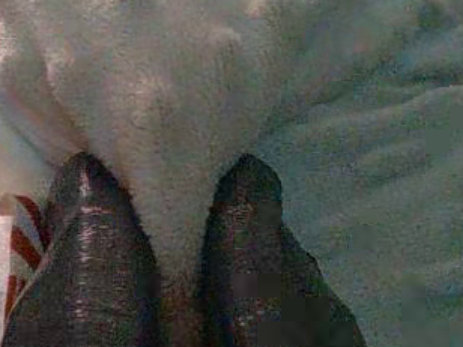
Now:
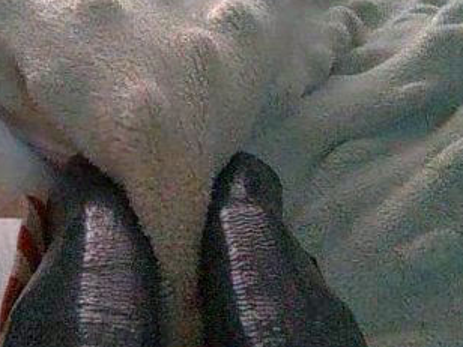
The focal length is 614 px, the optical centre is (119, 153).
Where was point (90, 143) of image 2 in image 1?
moved
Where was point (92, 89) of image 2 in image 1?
moved
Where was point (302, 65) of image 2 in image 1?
moved
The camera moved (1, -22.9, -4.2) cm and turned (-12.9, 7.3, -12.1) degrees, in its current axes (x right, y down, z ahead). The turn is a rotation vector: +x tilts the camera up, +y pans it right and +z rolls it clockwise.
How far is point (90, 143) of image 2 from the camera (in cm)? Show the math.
Match in image 1: it moved, so can't triangulate
Estimated depth ≈ 7.8 cm
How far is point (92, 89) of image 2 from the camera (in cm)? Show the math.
Match in image 1: it moved, so can't triangulate
Estimated depth ≈ 8.2 cm
